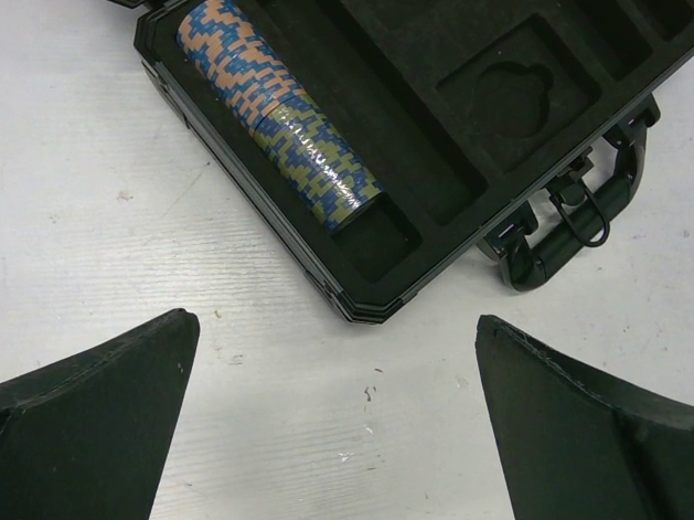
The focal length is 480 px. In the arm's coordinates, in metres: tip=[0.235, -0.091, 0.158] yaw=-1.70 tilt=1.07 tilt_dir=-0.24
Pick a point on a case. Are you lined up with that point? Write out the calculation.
Case: at (471, 91)
Where the gripper would land if it went straight down: (296, 337)
Offset right in the picture ~ 0.101 m
Offset up in the picture ~ 0.149 m
Picture right, in the arm's axes = (cos(yaw), sin(yaw)) = (cos(-1.70), sin(-1.70)) = (-0.129, -0.992)
Picture up, in the arm's axes = (-sin(yaw), cos(yaw)) = (0.992, -0.129)
Move = offset right * picture right + offset up * picture up = 0.101 * (-0.129, -0.992) + 0.149 * (0.992, -0.129) = (0.135, -0.119) m
Target = tip + move = (0.235, -0.091) + (0.135, -0.119) = (0.370, -0.210) m
Distance to move = sqrt(0.135**2 + (-0.119)**2) = 0.180 m
Lined up (within 0.02 m)? 0.180 >= 0.02, so no
